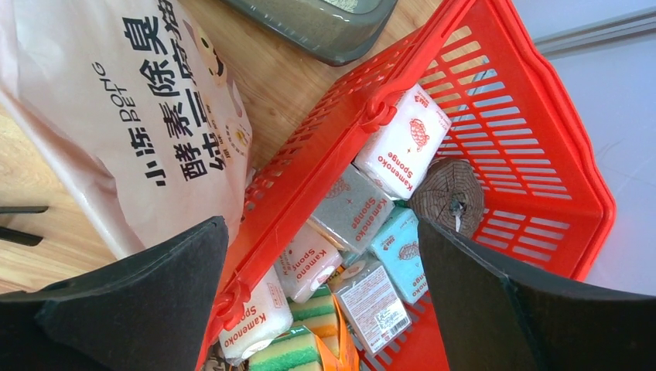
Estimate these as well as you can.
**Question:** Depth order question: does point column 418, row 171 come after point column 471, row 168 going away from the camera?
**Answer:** no

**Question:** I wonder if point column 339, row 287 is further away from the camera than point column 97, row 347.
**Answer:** yes

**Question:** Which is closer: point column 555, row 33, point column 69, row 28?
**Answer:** Point column 69, row 28, it seems.

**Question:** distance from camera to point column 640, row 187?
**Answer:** The camera is 0.368 m from point column 640, row 187.

